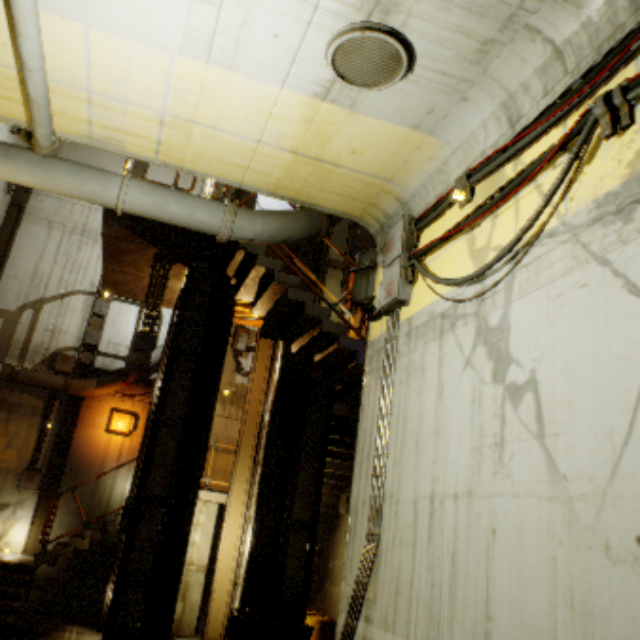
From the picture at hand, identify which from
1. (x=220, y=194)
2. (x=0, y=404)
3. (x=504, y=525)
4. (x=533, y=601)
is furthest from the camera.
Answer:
(x=0, y=404)

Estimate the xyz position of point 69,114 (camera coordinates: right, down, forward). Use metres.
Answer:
(-3.13, -2.57, 7.24)

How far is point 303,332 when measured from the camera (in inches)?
497

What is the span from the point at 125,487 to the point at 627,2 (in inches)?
677

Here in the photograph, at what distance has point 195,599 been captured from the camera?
15965mm

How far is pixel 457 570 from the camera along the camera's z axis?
17.0 feet

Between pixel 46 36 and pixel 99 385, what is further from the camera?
pixel 99 385

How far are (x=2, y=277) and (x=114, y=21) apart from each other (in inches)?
590

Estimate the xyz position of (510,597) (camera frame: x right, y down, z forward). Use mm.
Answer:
(1335, 1959, 4498)

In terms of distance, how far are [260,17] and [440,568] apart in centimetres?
522

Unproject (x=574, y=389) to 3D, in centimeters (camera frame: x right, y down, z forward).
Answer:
(174, 47, 434)

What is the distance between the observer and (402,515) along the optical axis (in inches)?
248

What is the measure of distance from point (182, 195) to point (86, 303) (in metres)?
12.1

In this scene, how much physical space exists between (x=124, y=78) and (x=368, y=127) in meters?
2.79

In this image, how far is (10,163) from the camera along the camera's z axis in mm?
7653

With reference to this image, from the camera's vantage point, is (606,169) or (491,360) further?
(491,360)

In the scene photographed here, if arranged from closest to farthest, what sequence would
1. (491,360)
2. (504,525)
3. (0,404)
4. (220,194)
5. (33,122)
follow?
(504,525) < (491,360) < (33,122) < (220,194) < (0,404)

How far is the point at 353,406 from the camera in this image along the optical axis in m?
14.1

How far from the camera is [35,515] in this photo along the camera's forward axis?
55.0ft

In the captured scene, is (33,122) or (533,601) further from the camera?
(33,122)

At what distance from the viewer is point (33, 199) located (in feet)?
63.4

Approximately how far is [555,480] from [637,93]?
2.73 meters

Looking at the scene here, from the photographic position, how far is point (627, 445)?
380 centimetres
